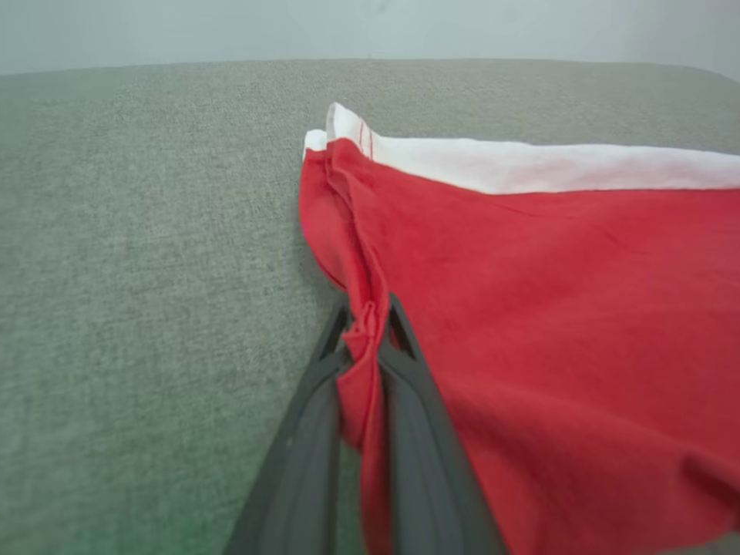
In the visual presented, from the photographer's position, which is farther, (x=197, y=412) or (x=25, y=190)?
(x=25, y=190)

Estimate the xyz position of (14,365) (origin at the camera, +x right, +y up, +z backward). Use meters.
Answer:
(-0.090, -0.023, -0.089)

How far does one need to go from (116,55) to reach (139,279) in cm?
32.8

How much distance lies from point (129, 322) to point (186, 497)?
0.160 ft

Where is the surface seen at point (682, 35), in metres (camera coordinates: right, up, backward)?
(0.470, 0.364, -0.540)

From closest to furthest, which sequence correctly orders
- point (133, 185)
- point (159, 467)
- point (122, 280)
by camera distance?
point (159, 467) → point (122, 280) → point (133, 185)

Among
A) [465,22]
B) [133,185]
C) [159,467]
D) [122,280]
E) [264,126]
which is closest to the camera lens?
[159,467]

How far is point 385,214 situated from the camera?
0.446ft

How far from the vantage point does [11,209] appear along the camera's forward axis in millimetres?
118

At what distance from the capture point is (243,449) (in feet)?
0.295

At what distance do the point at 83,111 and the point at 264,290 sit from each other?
13.8 cm

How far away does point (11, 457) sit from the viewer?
7.9cm

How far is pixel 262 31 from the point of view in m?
0.349

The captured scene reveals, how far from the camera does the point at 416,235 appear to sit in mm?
135

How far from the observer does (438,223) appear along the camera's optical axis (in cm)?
14.3

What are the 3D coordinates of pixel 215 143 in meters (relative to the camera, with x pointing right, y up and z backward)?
(-0.067, 0.058, -0.158)

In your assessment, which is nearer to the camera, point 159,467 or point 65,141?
point 159,467

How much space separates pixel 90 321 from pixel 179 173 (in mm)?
67

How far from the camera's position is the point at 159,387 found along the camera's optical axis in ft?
0.308

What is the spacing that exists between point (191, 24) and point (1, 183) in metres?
0.278

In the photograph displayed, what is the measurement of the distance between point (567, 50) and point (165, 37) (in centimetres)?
49.2

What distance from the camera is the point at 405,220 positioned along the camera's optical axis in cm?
13.9
